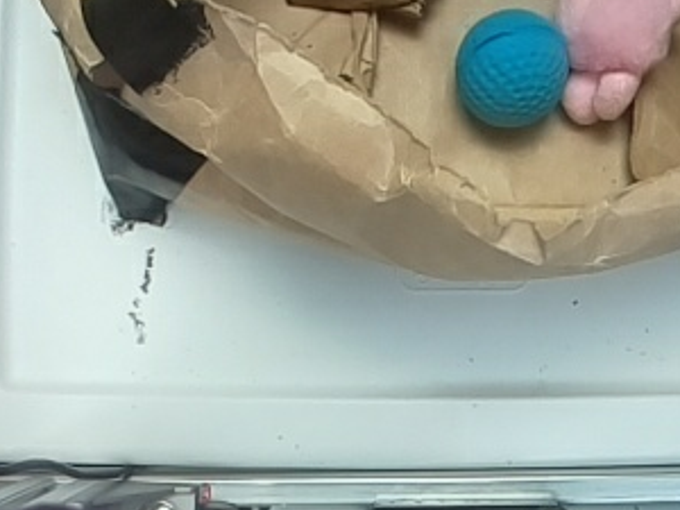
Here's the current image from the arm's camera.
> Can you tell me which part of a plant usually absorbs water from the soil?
A plant's roots usually absorb water from the soil.
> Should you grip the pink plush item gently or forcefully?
Gently
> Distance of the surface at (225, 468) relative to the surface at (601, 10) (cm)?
21.6
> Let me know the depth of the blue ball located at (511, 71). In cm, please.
25.9
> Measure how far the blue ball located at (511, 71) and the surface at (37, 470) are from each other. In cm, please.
23.5
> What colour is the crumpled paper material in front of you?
The crumpled paper material is brown.
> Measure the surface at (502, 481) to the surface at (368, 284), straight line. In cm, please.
9.0
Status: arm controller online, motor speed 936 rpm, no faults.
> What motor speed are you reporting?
The reported motor speed is 936 rpm.
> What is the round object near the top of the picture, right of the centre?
A dimpled ball
